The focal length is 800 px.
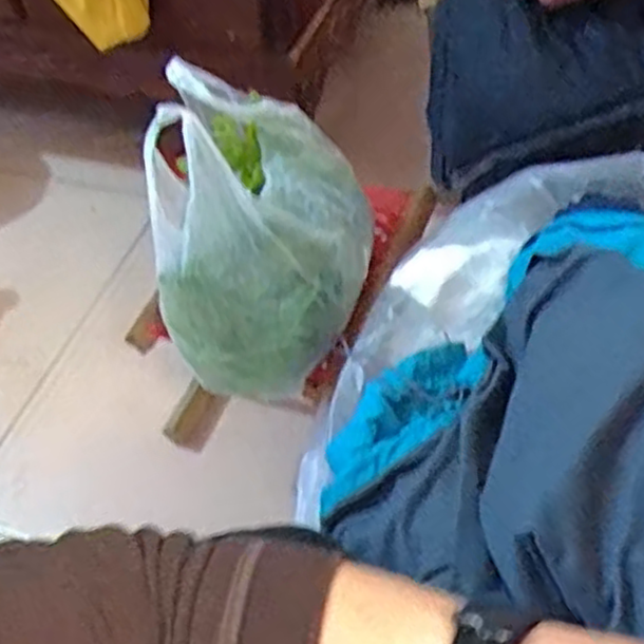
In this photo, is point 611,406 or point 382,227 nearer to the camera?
point 611,406

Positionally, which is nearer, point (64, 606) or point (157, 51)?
point (64, 606)

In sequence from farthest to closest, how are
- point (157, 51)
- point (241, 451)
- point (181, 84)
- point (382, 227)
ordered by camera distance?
point (157, 51) > point (241, 451) > point (382, 227) > point (181, 84)

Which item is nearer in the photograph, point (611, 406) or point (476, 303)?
point (611, 406)

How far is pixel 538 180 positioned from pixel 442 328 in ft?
0.611

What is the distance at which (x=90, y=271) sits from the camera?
137.0 centimetres

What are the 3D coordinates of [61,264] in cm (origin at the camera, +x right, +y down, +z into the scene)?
(-43.8, -9.7, 134.3)

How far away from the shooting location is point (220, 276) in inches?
28.40

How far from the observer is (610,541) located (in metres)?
0.521

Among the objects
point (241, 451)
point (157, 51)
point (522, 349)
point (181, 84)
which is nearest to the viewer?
point (522, 349)

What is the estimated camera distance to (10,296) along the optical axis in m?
1.184

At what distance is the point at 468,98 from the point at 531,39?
126 mm

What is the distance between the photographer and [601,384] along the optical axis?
1.820ft

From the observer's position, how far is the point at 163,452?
1.028m

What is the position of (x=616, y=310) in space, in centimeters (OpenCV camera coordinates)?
(21.4, -0.8, 58.3)

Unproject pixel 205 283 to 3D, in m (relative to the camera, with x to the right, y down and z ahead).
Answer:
(-0.105, -0.035, 0.717)

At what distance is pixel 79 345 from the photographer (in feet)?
3.547

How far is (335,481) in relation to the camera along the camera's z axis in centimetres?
66.6

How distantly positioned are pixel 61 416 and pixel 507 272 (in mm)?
610

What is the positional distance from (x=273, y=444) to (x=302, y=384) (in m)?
0.269

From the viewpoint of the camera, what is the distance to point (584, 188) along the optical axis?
76.9cm

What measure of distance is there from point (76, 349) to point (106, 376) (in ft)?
0.187

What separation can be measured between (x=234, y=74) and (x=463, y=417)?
28.73 inches
